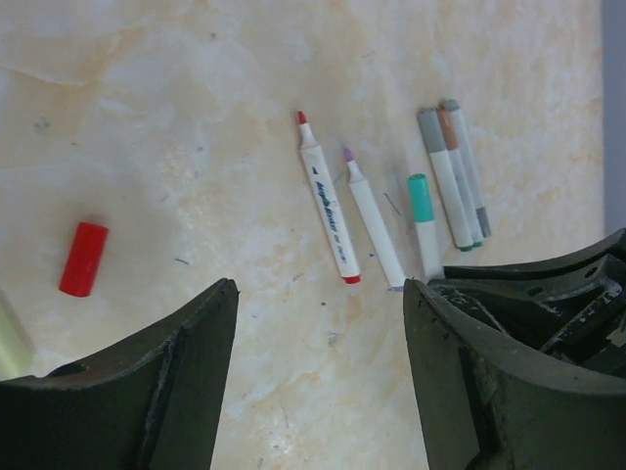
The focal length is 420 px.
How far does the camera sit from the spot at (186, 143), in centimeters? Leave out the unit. 20.4
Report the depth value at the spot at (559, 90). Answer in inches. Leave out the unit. 16.6
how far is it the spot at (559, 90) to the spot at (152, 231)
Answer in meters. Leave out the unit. 0.419
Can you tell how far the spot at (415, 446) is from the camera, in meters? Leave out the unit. 0.356
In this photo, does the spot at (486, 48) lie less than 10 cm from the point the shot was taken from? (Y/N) N
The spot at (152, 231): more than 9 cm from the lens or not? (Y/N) Y
